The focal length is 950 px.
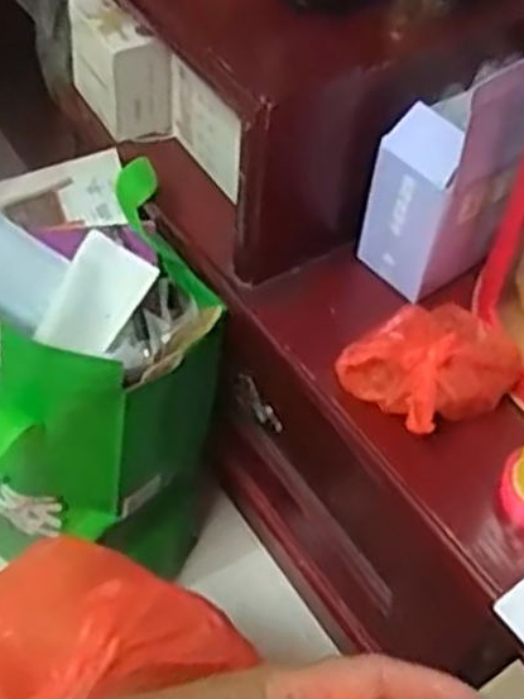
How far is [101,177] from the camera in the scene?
788 millimetres

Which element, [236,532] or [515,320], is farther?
[236,532]

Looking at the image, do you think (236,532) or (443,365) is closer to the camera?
(443,365)

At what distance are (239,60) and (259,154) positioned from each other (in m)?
0.13

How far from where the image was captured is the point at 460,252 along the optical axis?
2.306 ft

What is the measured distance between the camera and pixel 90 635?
18.31 inches

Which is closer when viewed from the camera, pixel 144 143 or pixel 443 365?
pixel 443 365

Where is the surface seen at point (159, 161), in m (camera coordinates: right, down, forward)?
(-0.090, -0.166, 0.827)

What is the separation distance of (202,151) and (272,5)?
0.14m

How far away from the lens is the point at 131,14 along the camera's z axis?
0.78 m

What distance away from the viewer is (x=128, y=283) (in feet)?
2.46

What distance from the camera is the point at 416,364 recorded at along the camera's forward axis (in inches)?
24.24

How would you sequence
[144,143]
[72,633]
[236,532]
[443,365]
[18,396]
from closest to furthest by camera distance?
[72,633], [443,365], [18,396], [144,143], [236,532]

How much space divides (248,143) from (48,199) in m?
0.23

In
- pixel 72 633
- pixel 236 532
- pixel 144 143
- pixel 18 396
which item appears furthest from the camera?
pixel 236 532

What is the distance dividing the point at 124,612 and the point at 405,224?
0.35m

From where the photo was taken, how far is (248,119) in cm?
62.1

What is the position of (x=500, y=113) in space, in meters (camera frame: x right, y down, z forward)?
(0.158, -0.157, 0.612)

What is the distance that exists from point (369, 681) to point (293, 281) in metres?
0.40

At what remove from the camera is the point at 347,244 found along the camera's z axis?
75.7 cm

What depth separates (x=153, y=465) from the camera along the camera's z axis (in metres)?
0.77

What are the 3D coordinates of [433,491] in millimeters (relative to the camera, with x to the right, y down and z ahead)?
(141, 114, 789)

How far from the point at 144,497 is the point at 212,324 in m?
0.16
